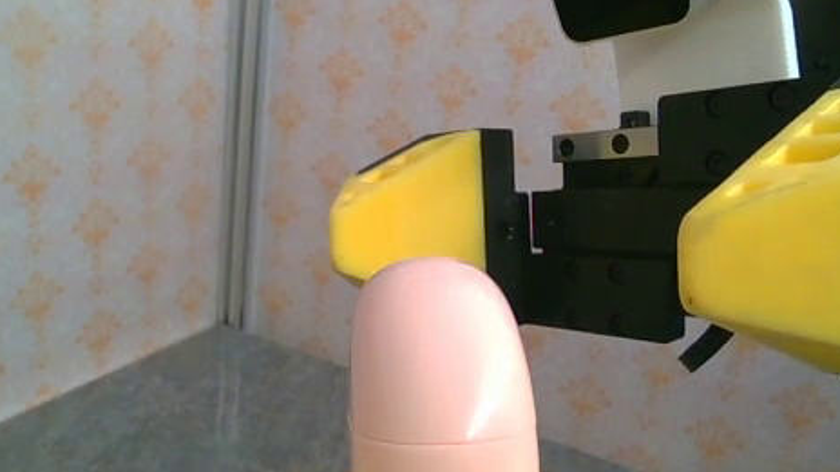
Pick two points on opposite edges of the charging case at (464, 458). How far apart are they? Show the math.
Actual size ≈ 1.9 cm
Endpoints: (352, 458), (538, 458)
Size in pixels = 538 − 352 = 186 px
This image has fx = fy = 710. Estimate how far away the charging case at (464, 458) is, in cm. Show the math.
Distance from the camera = focal length × actual size / size in pixels = 710 × 1.9 / 186 = 7.3 cm
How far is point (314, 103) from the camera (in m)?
0.86
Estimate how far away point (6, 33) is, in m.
0.61
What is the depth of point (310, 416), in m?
0.75
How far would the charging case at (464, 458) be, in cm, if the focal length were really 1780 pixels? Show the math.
Distance from the camera = focal length × actual size / size in pixels = 1780 × 1.9 / 186 = 18.2 cm
